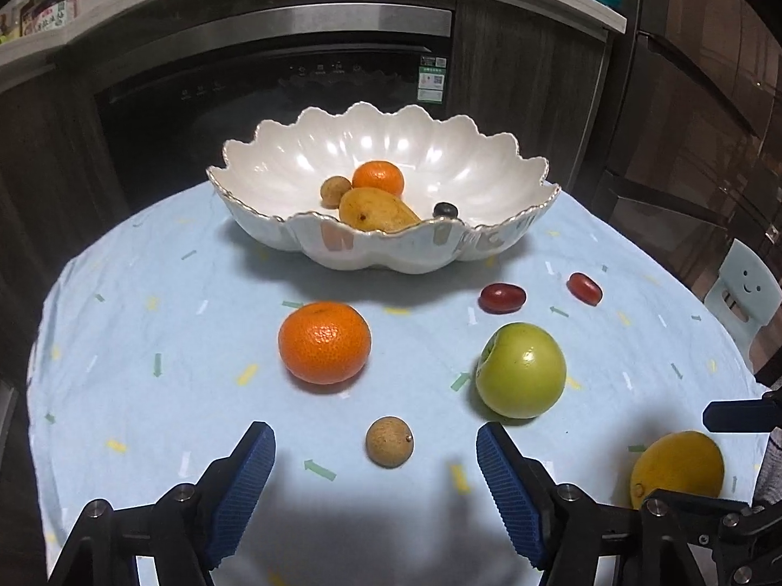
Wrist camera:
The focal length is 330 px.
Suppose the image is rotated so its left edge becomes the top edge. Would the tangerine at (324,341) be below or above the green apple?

Above

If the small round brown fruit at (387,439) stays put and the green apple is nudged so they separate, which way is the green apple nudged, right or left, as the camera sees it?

Right

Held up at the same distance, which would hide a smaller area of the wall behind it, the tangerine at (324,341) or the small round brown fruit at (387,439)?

The small round brown fruit

